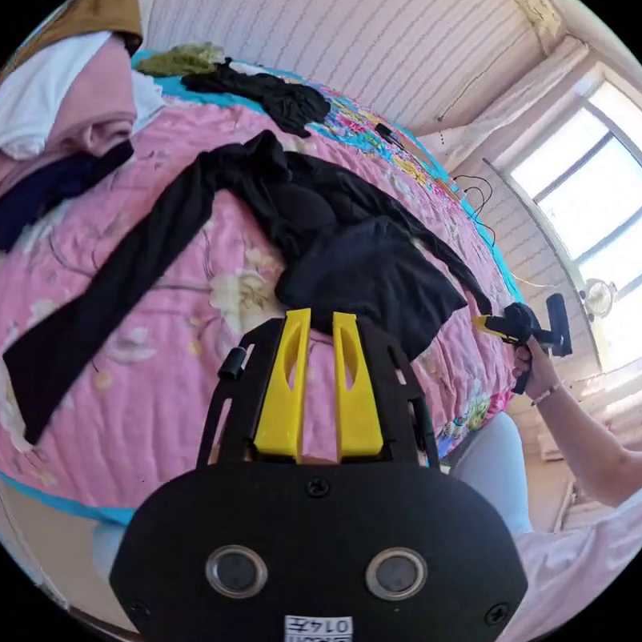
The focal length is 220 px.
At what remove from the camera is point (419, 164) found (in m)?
1.074

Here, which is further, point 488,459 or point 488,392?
point 488,392

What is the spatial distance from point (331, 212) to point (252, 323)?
0.268m

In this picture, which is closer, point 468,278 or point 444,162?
point 468,278

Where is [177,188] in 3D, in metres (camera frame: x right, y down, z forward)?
(-0.198, -0.177, 0.237)

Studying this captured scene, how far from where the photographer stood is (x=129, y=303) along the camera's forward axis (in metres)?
0.191

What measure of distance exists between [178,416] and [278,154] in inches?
17.36

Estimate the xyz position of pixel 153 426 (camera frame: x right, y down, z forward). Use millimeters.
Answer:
(-167, 106, 174)

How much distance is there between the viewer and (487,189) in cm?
156.4

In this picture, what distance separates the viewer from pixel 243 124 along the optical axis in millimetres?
427

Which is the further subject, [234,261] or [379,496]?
[234,261]

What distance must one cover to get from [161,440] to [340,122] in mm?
1261

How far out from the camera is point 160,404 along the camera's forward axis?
18.6 centimetres

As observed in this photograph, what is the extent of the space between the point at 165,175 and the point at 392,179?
695 mm

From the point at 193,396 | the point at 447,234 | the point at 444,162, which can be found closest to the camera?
the point at 193,396

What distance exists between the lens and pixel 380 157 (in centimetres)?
78.6

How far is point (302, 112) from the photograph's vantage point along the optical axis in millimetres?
636

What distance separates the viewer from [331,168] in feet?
1.541

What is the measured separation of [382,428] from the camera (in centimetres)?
6.7

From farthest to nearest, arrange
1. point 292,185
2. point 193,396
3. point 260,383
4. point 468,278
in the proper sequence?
point 468,278 > point 292,185 > point 193,396 > point 260,383

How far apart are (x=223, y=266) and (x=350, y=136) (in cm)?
91.6

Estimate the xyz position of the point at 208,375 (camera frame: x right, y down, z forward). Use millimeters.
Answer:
(-121, 60, 222)

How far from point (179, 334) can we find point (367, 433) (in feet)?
0.761
